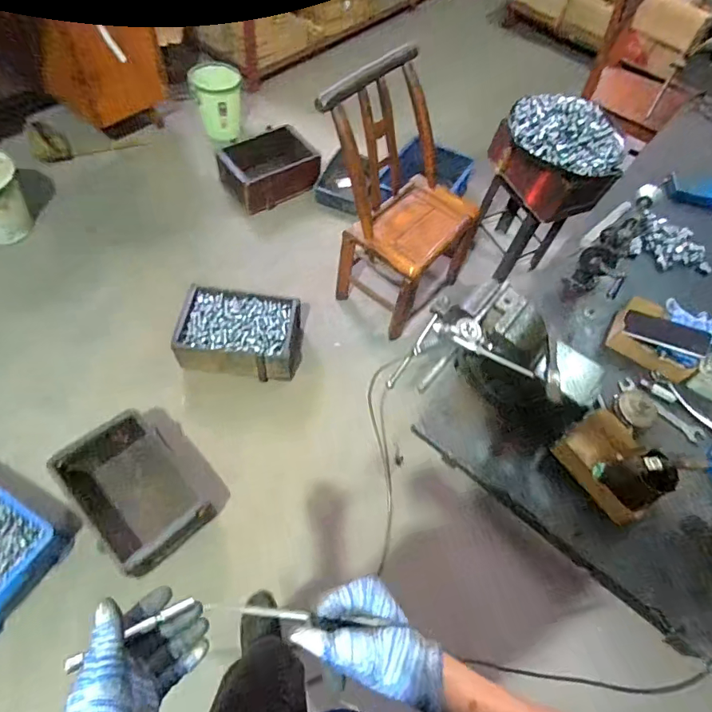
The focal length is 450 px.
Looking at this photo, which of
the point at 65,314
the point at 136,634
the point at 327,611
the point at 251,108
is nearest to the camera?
the point at 327,611

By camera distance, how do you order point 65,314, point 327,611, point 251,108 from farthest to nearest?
point 251,108 → point 65,314 → point 327,611

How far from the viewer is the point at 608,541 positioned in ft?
2.51

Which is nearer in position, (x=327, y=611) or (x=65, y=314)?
(x=327, y=611)

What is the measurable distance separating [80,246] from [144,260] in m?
0.23

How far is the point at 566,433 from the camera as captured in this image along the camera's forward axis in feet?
2.71

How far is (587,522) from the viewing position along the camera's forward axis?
2.567ft

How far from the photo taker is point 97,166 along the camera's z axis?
1912mm

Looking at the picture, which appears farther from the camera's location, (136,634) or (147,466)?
(147,466)

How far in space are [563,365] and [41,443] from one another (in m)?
1.66

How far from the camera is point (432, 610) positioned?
1.24 metres

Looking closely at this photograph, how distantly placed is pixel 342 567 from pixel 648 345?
0.97 meters

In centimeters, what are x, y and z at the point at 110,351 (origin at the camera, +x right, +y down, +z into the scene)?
(-94.5, -1.7, 173.5)

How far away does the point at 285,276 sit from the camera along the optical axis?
1.94 meters

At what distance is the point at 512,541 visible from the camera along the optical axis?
4.275 ft

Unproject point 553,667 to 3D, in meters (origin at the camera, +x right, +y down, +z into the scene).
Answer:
(0.509, 0.803, 1.160)

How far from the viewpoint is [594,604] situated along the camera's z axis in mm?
1180

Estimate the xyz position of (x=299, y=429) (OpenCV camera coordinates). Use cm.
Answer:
(-18.3, 23.7, 146.3)

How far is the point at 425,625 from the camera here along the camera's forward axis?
1.21 metres

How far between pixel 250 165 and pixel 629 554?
5.975 feet

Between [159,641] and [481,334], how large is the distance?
618 millimetres

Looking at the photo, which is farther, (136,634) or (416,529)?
(416,529)

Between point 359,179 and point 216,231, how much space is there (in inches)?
36.60
